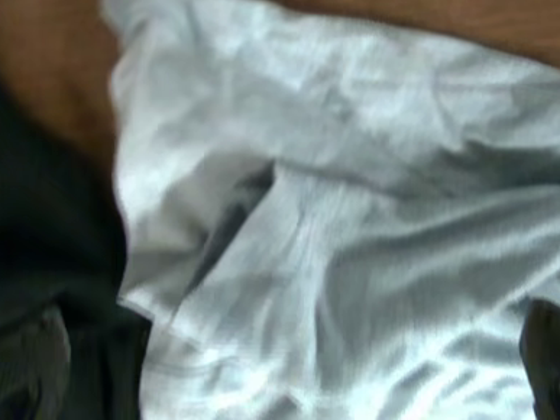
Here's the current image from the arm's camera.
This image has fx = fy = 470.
The left/right gap between the gripper fingers and the cloth at pixel (381, 181) measures 3.2 centimetres to the right.
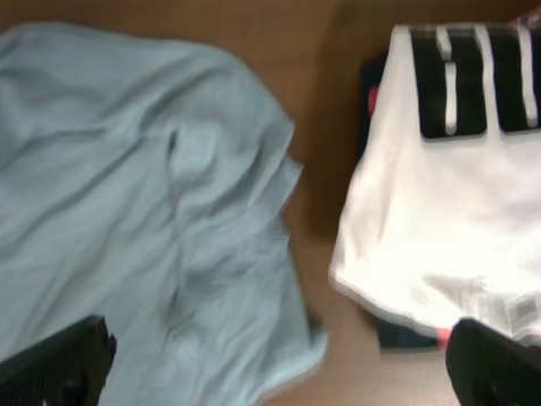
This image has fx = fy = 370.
The left/right gap between the gripper fingers and the cloth at pixel (109, 174) measures 16.2 centimetres to the left.
